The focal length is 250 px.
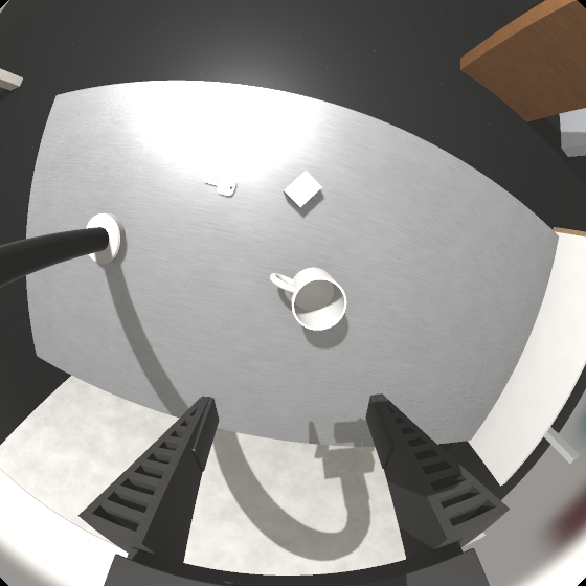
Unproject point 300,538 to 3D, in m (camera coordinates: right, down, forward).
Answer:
(0.017, 0.541, 0.374)

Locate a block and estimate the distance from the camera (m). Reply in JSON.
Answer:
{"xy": [302, 189], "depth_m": 0.348}

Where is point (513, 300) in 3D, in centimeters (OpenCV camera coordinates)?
(51.8, 1.8, 44.0)

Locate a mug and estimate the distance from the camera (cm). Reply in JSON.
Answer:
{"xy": [314, 297], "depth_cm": 40.8}

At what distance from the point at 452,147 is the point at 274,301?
46.46 inches

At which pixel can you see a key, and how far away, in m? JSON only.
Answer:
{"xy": [224, 185], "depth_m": 0.354}

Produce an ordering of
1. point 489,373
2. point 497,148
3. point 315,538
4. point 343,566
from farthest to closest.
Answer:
1. point 497,148
2. point 489,373
3. point 315,538
4. point 343,566

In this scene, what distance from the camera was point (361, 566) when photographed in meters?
0.30

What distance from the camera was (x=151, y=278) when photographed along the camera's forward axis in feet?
1.28

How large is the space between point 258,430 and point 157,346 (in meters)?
0.27

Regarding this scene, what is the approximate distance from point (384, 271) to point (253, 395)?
33.0 cm

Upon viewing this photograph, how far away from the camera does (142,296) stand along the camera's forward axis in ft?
1.30

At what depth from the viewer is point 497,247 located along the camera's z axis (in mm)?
404

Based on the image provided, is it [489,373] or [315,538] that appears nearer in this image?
[315,538]

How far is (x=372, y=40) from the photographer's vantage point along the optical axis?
0.75 metres

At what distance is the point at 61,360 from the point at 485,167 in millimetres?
1834

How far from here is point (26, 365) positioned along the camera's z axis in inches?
43.93

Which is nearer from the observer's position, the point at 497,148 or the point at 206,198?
the point at 206,198

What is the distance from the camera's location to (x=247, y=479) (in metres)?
0.51

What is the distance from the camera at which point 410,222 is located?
0.39 metres
